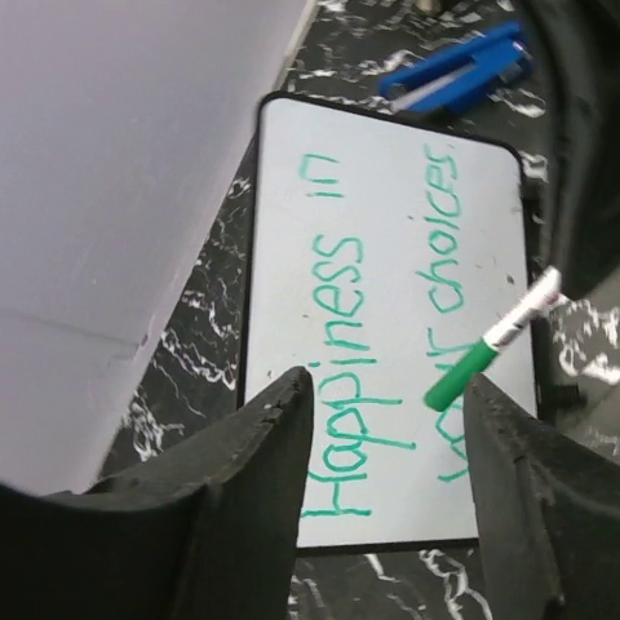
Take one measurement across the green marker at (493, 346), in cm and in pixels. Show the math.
Real span ≈ 8.2 cm
Opposite edges: (434, 408), (561, 276)
Apparent span = √((561 − 434)² + (408 − 276)²) = 183 px
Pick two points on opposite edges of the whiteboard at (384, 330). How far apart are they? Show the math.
Real span ≈ 28.7 cm
Opposite edges: (370, 543), (398, 122)
Apparent span = √((398 − 370)² + (543 − 122)²) = 422 px
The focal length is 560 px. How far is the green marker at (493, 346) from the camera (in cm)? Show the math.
Distance = focal length × real span ÷ apparent span = 560 × 8.2 ÷ 183 = 25.1 cm
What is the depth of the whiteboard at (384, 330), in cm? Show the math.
Distance = focal length × real span ÷ apparent span = 560 × 28.7 ÷ 422 = 38.1 cm
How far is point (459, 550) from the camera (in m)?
0.426
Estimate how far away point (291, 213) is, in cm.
36.1
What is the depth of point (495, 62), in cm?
48.9
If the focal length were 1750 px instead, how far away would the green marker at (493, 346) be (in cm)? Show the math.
Distance = focal length × real span ÷ apparent span = 1750 × 8.2 ÷ 183 = 78.4 cm
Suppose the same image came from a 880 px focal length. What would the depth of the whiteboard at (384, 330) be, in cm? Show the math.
Distance = focal length × real span ÷ apparent span = 880 × 28.7 ÷ 422 = 59.8 cm
